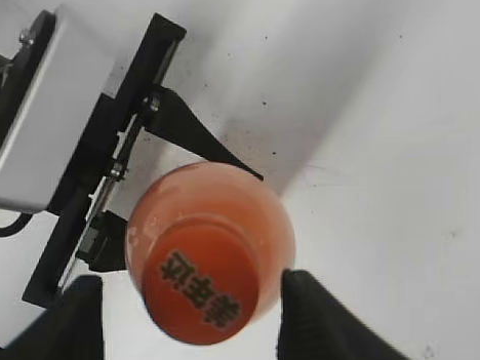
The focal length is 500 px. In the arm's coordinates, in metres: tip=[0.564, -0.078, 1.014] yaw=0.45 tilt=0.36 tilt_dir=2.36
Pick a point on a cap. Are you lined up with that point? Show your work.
Cap: at (201, 284)
Spot straight below the gripper: (193, 308)
Error right in the picture ≈ 0.002 m
Error up in the picture ≈ 0.006 m
Picture right, in the arm's axes = (cos(yaw), sin(yaw)) = (cos(0.45), sin(0.45)) = (0.900, 0.435)
Picture up, in the arm's axes = (-sin(yaw), cos(yaw)) = (-0.435, 0.900)
Move = error right · picture right + error up · picture up = 0.002 · (0.900, 0.435) + 0.006 · (-0.435, 0.900) = (-0.001, 0.006) m
Goal = tip + move = (0.564, -0.078) + (-0.001, 0.006) = (0.563, -0.072) m
Length of the move = √((-0.001)² + 0.006²) = 0.006 m
Lined up (within 0.02 m)? 0.006 < 0.02, so yes
